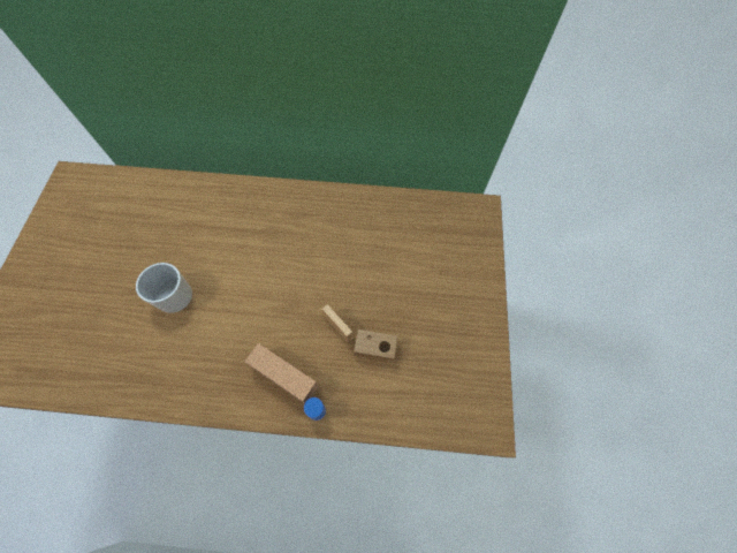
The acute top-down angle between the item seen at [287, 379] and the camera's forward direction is 58°.
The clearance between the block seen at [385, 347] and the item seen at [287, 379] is 8.4 cm.
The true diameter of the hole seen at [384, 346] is 2.2 cm.
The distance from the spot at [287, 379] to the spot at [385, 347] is 18.7 cm.
